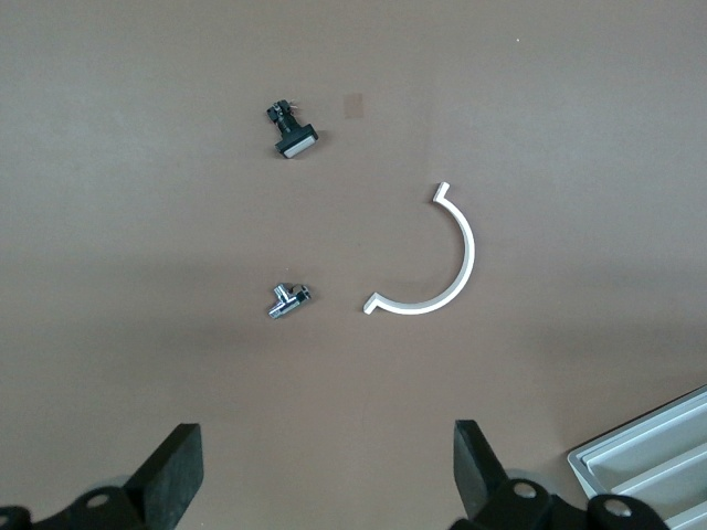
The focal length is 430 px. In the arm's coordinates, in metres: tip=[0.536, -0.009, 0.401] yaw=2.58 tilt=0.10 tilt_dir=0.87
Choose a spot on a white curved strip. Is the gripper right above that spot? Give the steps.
White curved strip: at (377, 300)
Where the gripper would land: (353, 260)
Gap right in the image ≈ 0.031 m
Gap up in the image ≈ -0.053 m
Image right, in the arm's axes = (cos(yaw), sin(yaw)) = (cos(2.58), sin(2.58)) = (-0.846, 0.533)
Image up, in the arm's axes = (-sin(yaw), cos(yaw)) = (-0.533, -0.846)
Move = gap right · image right + gap up · image up = 0.031 · (-0.846, 0.533) + (-0.053) · (-0.533, -0.846) = (0.002, 0.061) m
Target = tip + move = (0.536, -0.009) + (0.002, 0.061) = (0.538, 0.052) m
Distance to move = √(0.002² + 0.061²) = 0.061 m
Lined up (within 0.02 m)? 0.061 ≥ 0.02, so no
